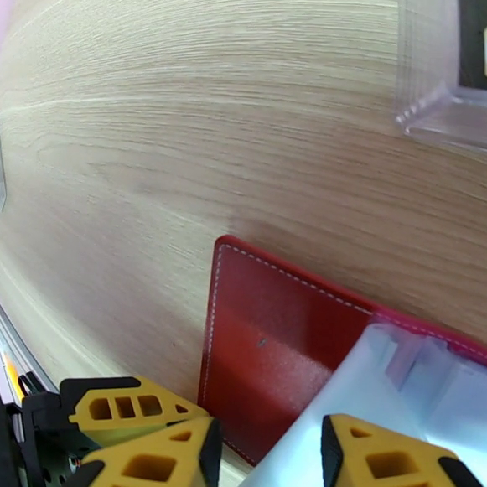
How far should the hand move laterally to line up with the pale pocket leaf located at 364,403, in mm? Close to 27 millimeters to the right.
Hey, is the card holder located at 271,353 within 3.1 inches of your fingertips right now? Yes
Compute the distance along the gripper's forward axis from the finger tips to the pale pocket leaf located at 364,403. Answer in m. Around 0.007 meters forward.
